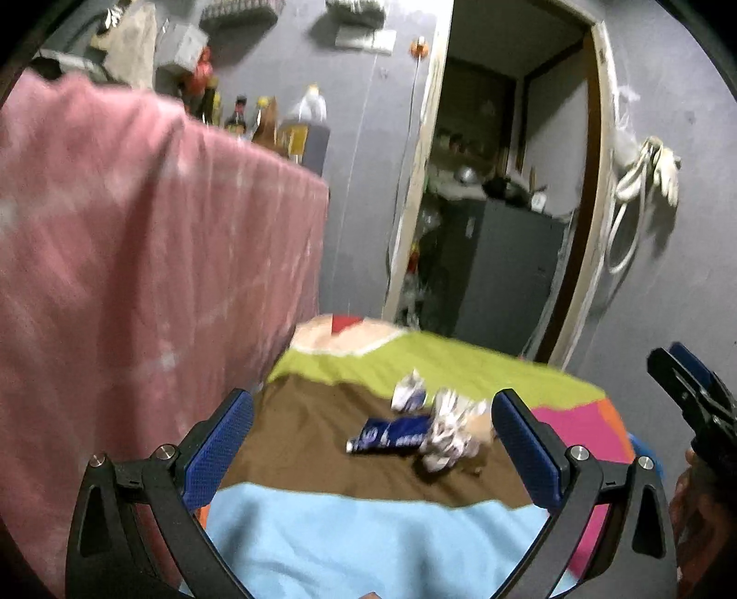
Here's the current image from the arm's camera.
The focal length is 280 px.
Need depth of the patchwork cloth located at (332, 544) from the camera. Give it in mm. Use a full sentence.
Relative to the camera, the patchwork cloth located at (332, 544) sits at a depth of 127 mm.
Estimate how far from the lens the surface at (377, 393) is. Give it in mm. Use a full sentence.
The surface at (377, 393) appears at a camera distance of 294 mm.
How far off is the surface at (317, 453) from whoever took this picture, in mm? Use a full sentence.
Along the camera's viewing axis, the surface at (317, 453) is 196 mm out.
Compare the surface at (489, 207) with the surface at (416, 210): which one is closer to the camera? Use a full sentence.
Looking at the surface at (489, 207) and the surface at (416, 210), the camera sits closer to the surface at (416, 210).
